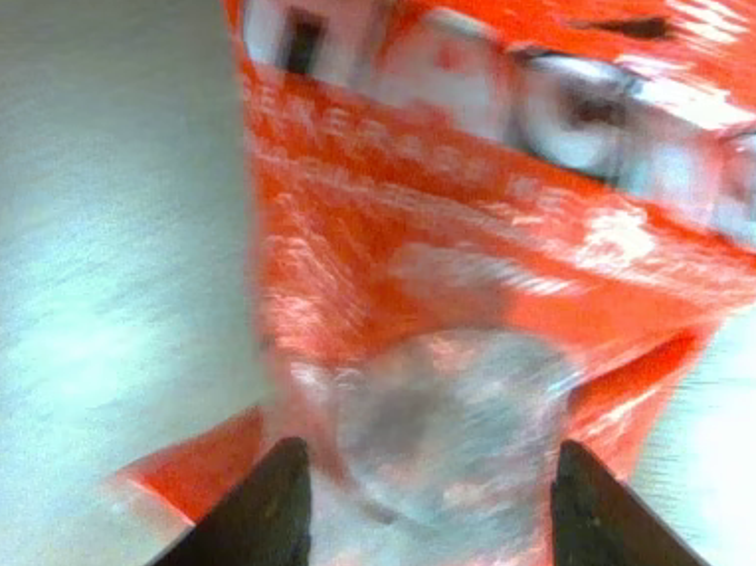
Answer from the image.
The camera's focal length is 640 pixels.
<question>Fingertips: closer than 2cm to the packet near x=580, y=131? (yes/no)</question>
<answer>no</answer>
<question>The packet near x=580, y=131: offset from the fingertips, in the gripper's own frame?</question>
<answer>right: 2.4cm, up: 4.4cm, forward: 2.7cm</answer>
